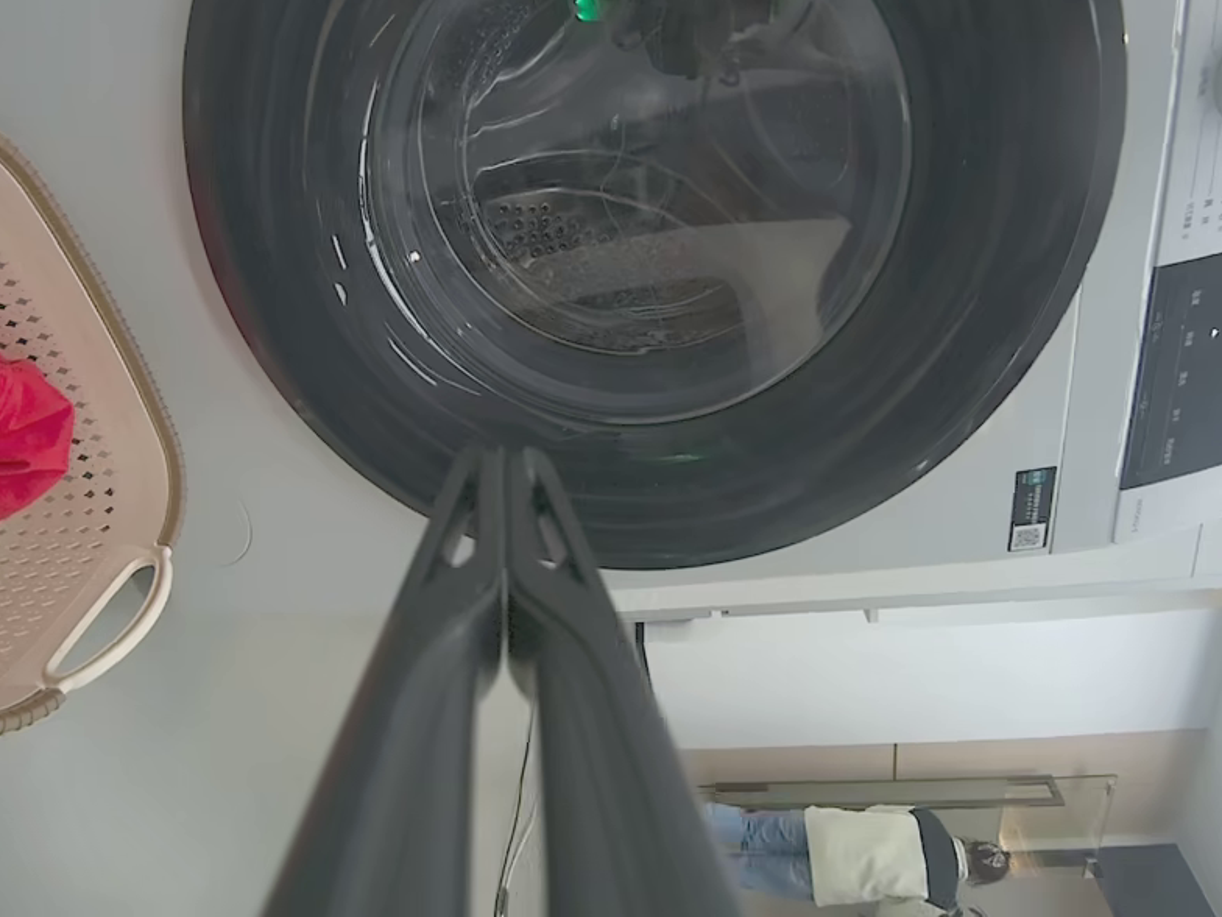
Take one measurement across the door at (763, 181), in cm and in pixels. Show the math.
Actual size ≈ 47.0 cm
Edges: (189, 181), (1112, 181)
Apparent size = 1112 − 189 = 923 px
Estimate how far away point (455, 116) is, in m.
0.443
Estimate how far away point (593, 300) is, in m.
0.489
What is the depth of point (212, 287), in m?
0.476
